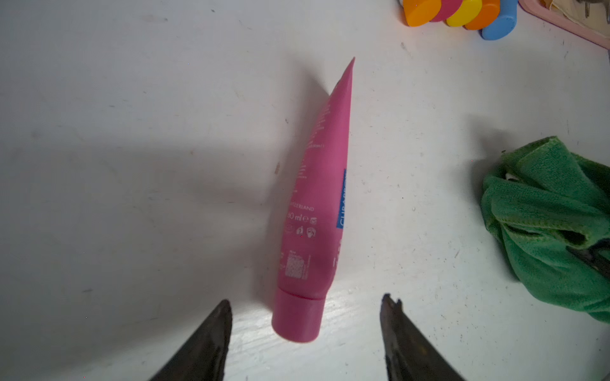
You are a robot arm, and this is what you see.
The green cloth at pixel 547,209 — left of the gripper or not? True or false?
False
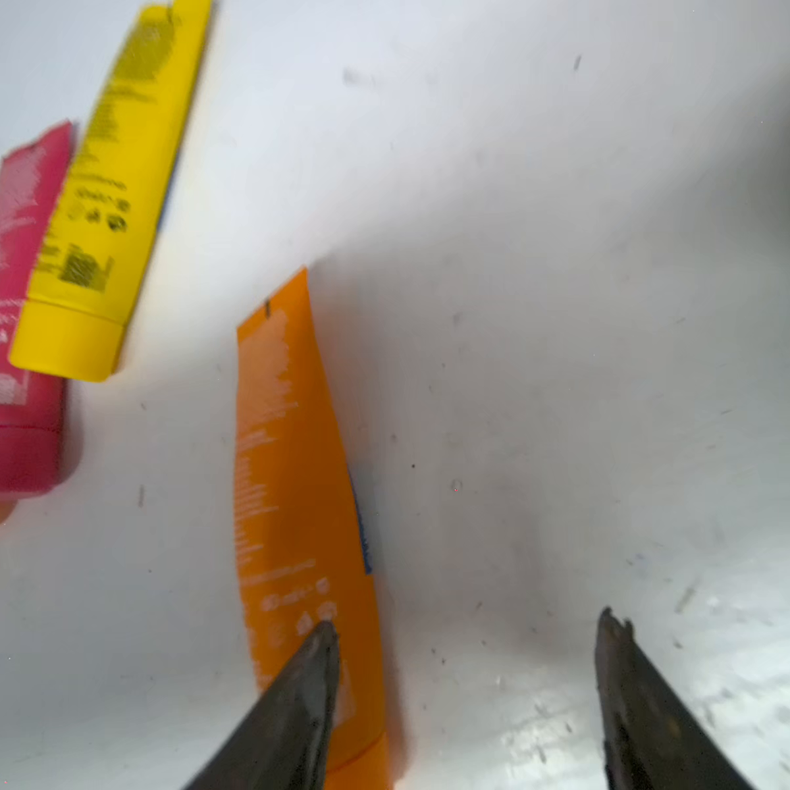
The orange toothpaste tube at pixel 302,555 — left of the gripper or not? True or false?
True
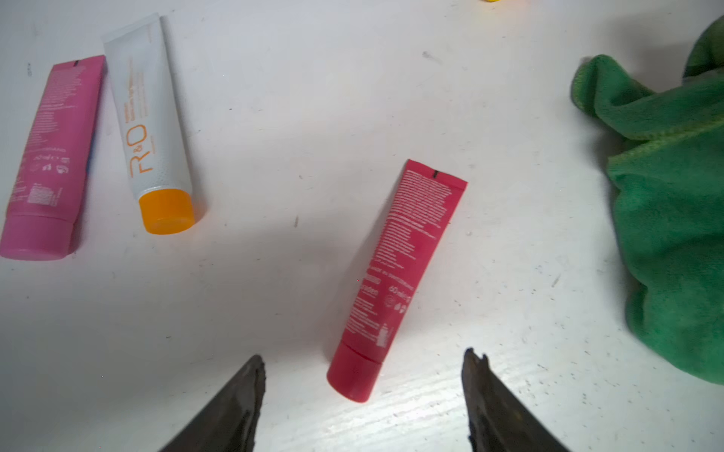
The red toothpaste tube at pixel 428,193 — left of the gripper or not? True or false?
False
